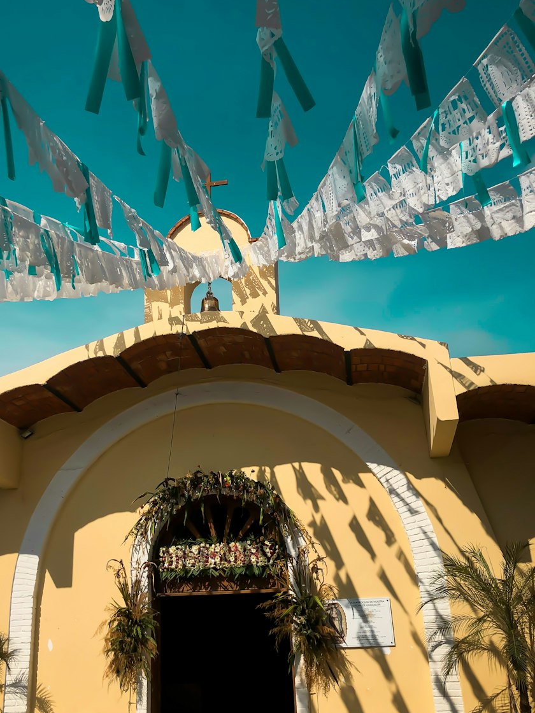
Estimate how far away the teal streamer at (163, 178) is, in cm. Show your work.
Endpoints: (167, 145), (158, 207)
Real size ≈ 36.2 cm
Size in pixels = √((167 − 158)² + (207 − 145)²) = 63 px
Focal length ≈ 680 px
Distance = focal length × real size / size in pixels = 680 × 36.2 / 63 = 390.7 cm
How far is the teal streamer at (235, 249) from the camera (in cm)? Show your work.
Endpoints: (230, 238), (240, 264)
Real size ≈ 22.1 cm
Size in pixels = √((240 − 230)² + (264 − 238)²) = 28 px
Distance = focal length × real size / size in pixels = 680 × 22.1 / 28 = 536.7 cm
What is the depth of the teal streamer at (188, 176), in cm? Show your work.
Endpoints: (178, 148), (195, 212)
Real size ≈ 40.2 cm
Size in pixels = √((195 − 178)² + (212 − 148)²) = 66 px
Distance = focal length × real size / size in pixels = 680 × 40.2 / 66 = 414.2 cm
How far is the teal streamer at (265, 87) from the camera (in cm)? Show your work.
Endpoints: (268, 60), (263, 118)
Real size ≈ 28.5 cm
Size in pixels = √((268 − 263)² + (118 − 60)²) = 58 px
Distance = focal length × real size / size in pixels = 680 × 28.5 / 58 = 334.1 cm
